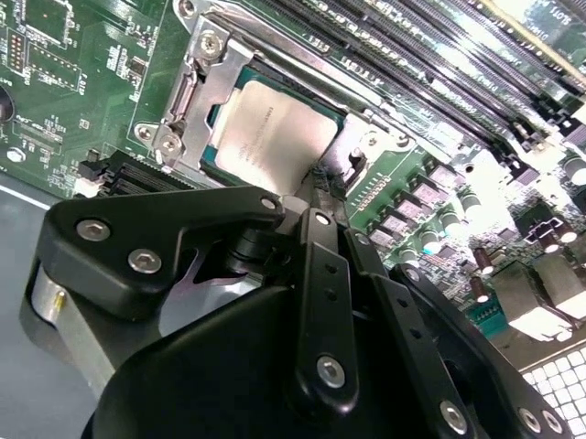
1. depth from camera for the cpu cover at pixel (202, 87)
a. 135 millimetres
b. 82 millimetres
a. 135 millimetres
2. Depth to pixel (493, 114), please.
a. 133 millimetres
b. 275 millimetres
a. 133 millimetres
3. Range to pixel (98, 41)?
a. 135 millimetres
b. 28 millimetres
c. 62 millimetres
a. 135 millimetres
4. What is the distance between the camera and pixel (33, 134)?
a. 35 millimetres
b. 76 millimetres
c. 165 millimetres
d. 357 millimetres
c. 165 millimetres
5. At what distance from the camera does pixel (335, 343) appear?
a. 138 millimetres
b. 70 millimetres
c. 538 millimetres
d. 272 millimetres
b. 70 millimetres
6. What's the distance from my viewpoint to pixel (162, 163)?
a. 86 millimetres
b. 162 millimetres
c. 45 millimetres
b. 162 millimetres
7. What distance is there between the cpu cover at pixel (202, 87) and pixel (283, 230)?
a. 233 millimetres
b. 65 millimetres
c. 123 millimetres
b. 65 millimetres
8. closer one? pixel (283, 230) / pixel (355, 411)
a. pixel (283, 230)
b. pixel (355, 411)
b. pixel (355, 411)
